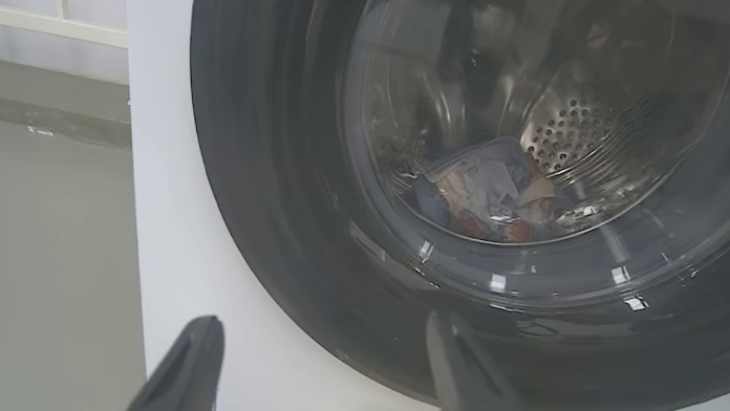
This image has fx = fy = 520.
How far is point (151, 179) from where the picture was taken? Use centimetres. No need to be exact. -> 38 centimetres.
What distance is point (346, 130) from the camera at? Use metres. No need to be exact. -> 0.36 metres.
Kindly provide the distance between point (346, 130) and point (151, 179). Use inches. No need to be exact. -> 6 inches.
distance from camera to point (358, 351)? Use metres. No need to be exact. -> 0.39 metres.
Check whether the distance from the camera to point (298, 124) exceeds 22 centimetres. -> Yep.
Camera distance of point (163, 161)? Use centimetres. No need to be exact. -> 37 centimetres.
